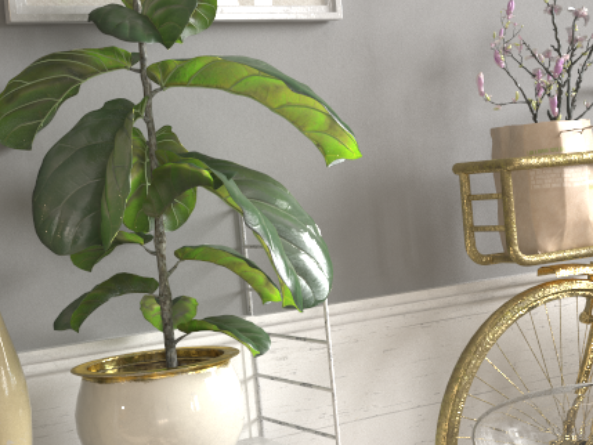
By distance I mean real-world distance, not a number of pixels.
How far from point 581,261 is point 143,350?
944 millimetres

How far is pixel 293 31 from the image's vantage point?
2140 millimetres

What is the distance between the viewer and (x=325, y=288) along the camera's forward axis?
69.7 inches

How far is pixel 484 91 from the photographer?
7.03 feet

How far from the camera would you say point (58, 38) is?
1949 mm

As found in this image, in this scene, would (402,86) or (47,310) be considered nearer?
(47,310)

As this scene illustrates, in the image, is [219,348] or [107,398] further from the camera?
[219,348]

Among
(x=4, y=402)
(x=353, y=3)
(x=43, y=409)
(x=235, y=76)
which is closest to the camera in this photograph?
(x=4, y=402)

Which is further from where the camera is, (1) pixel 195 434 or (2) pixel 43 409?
(2) pixel 43 409

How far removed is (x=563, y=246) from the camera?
2.12 meters

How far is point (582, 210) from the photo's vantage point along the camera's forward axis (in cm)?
211

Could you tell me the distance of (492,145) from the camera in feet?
7.11

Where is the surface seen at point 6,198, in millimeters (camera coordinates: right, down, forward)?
(-438, -37, 1908)

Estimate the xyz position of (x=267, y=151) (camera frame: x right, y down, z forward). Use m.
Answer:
(-0.05, -0.12, 2.11)

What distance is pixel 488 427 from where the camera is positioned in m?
1.89

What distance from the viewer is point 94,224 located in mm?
1669

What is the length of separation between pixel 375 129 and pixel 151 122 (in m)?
0.55

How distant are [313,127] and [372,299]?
0.46 metres

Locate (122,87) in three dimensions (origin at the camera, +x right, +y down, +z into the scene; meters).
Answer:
(-0.28, -0.22, 1.99)

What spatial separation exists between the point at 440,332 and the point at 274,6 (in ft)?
2.21

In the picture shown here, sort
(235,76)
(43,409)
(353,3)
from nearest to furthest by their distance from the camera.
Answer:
(235,76) → (43,409) → (353,3)

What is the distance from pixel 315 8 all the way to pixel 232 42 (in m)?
0.16

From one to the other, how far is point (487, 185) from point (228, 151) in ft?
1.78
